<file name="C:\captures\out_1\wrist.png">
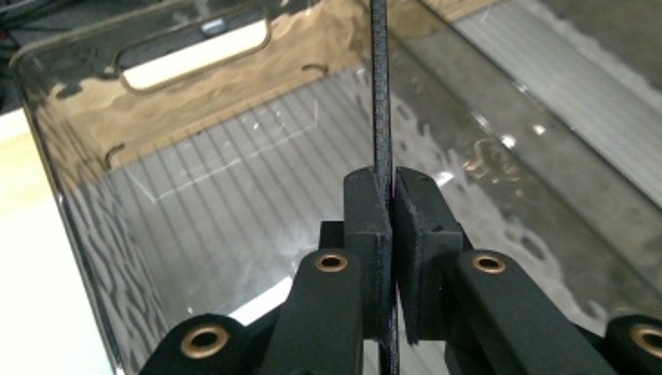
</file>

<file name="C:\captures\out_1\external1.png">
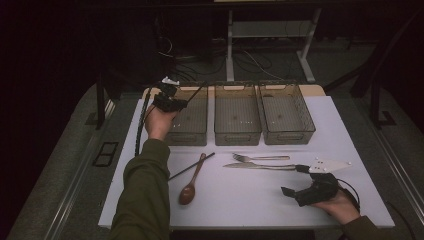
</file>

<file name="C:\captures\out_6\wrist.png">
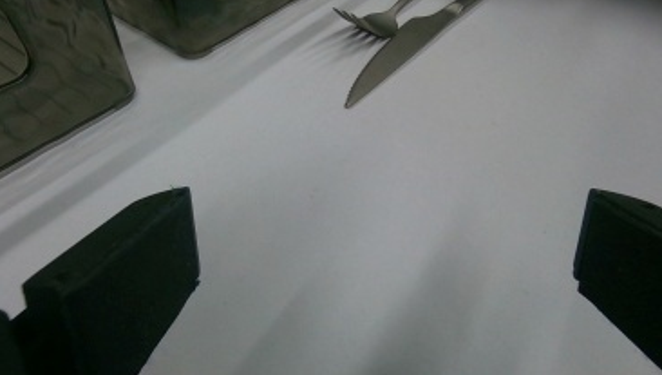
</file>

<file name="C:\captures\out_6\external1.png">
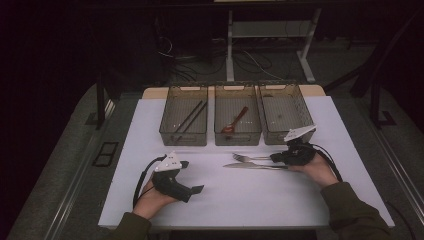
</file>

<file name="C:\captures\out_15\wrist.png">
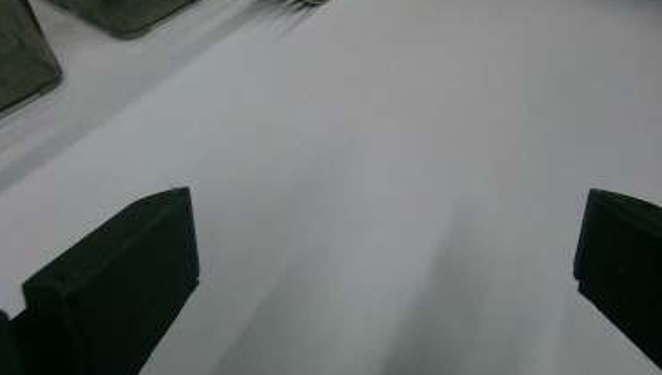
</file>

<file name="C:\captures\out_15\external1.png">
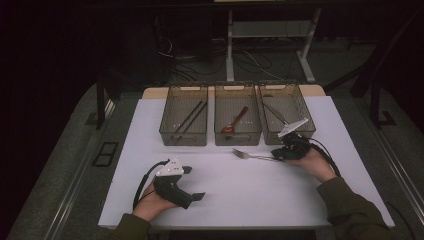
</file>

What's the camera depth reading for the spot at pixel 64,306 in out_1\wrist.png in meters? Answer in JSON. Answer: {"value_m": 0.197}
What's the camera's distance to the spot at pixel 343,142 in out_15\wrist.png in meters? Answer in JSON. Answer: {"value_m": 0.173}
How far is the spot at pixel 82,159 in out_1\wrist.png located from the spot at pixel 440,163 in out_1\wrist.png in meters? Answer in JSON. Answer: {"value_m": 0.173}
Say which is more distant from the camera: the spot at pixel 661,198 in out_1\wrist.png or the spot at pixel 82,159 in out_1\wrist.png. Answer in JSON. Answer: {"value": "spot at pixel 661,198 in out_1\\wrist.png"}
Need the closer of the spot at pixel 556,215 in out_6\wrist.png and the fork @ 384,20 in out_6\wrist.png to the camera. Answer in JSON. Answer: {"value": "spot at pixel 556,215 in out_6\\wrist.png"}
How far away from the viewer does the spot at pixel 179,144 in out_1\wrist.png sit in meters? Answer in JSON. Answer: {"value_m": 0.237}
